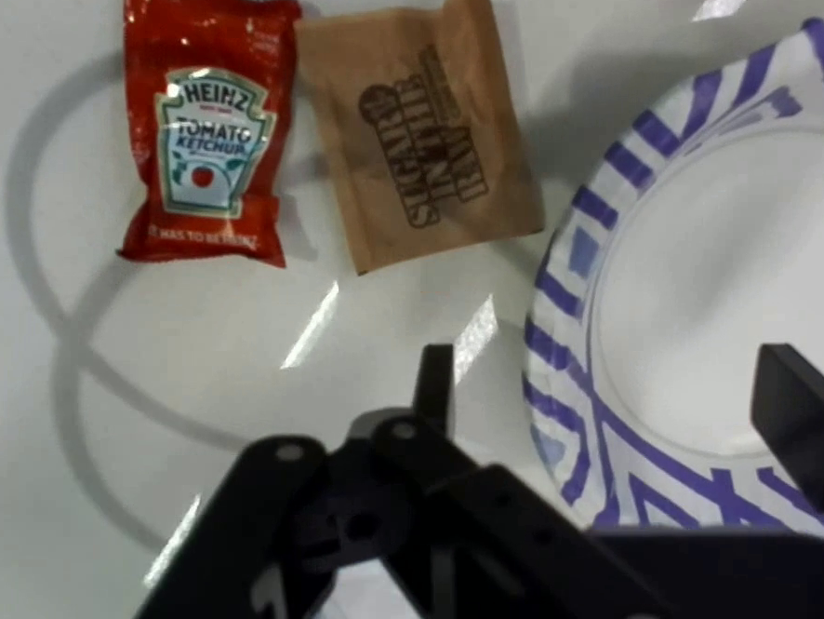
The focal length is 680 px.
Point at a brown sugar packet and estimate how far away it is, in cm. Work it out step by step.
Position in the image: (419, 130)
Edges: (387, 9), (450, 249)
Size in the image = sqrt((450 - 387)^2 + (249 - 9)^2) = 248 px
Real size: about 6.0 cm
Depth = focal length * real size / size in the image = 680 * 6.0 / 248 = 16.5 cm
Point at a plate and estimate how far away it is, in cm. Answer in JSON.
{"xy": [769, 284], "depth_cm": 20.2}
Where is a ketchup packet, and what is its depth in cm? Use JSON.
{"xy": [211, 126], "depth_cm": 16.2}
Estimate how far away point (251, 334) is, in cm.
18.8
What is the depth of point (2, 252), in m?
0.173
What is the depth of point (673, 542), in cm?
9.4
